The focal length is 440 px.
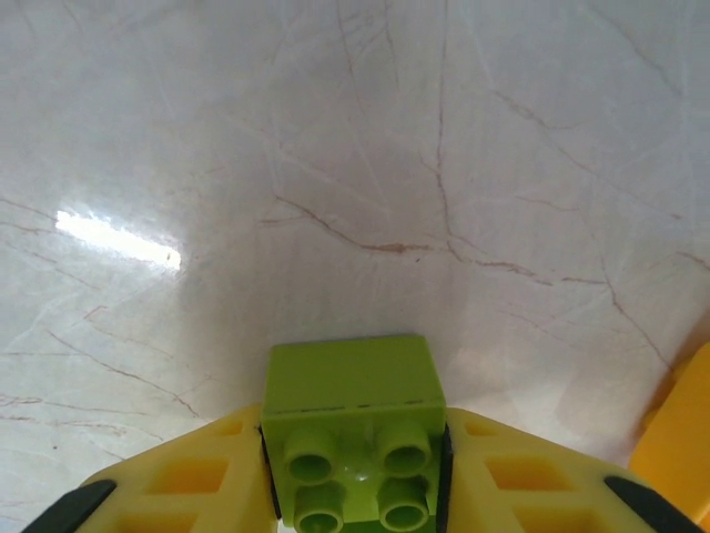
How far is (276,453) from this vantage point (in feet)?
0.230

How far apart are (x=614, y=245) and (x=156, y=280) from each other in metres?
0.087

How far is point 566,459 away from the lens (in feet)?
0.218

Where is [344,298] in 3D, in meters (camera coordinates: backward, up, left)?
(-0.085, -0.006, 0.001)

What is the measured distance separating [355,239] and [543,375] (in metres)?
0.056

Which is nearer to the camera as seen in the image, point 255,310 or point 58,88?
point 58,88

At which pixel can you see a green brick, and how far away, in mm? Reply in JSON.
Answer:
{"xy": [355, 445], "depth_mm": 76}

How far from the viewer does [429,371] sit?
0.263ft

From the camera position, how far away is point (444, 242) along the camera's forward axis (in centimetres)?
8.1

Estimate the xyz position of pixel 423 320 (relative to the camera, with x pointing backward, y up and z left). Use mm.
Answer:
(-89, -11, -15)

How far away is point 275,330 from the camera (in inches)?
3.42

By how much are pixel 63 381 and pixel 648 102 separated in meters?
0.121

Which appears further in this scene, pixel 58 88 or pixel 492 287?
pixel 492 287

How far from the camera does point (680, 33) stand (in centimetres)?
6.7

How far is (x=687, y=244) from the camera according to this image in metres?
0.086

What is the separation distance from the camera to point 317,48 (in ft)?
0.209

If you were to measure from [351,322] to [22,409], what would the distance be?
0.072 metres
